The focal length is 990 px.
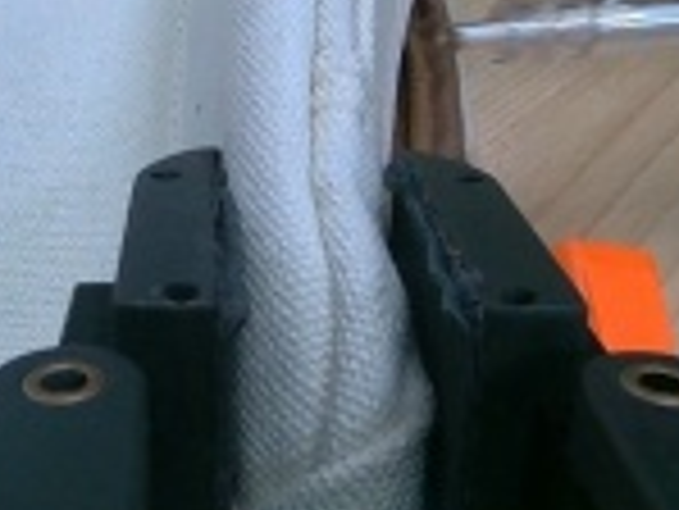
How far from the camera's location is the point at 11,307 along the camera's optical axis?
0.577ft

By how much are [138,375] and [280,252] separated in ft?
0.087

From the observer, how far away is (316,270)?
98mm

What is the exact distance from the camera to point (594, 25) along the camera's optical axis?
0.194 meters

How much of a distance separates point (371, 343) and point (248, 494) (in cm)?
1.9

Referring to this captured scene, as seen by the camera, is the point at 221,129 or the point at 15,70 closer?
the point at 221,129

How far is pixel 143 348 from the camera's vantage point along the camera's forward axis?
80 millimetres

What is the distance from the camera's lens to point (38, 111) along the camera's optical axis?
0.648 feet

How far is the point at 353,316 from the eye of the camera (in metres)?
0.097

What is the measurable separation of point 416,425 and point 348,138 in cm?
3.3

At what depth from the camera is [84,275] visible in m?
0.181

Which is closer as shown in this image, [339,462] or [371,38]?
[339,462]

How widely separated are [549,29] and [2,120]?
10.9 centimetres

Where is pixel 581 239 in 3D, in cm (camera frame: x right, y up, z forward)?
(5.4, 0.4, 23.0)

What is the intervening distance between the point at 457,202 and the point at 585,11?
0.107 metres

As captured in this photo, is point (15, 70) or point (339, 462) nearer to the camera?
point (339, 462)

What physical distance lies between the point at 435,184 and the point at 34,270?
100 millimetres

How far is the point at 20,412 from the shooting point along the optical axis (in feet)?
0.231

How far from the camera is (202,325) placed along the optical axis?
8.0 centimetres

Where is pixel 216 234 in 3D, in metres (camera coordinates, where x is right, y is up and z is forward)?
(-0.012, 0.002, 0.095)

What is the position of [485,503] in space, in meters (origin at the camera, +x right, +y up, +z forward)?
(0.012, -0.022, 0.087)

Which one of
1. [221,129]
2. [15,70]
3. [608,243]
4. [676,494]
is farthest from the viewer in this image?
[608,243]

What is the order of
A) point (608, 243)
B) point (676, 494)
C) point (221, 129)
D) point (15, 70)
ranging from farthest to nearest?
point (608, 243), point (15, 70), point (221, 129), point (676, 494)
